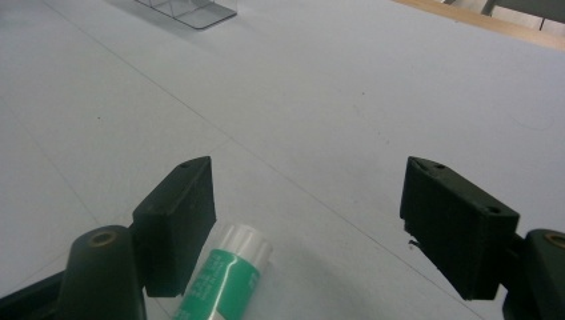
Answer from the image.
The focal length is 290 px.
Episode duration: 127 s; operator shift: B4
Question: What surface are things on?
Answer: A white tabletop with thin lines

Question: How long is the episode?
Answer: The episode lasts 127 seconds.

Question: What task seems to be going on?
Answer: The gripper seems to be getting ready to pick up a green and white tube.

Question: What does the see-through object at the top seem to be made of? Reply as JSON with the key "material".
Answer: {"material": "clear plastic"}

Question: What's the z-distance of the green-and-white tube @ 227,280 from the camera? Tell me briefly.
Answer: 4.6 inches.

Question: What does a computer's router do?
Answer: Directs data between networks

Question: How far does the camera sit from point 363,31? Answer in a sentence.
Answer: The camera is 12.2 inches from point 363,31.

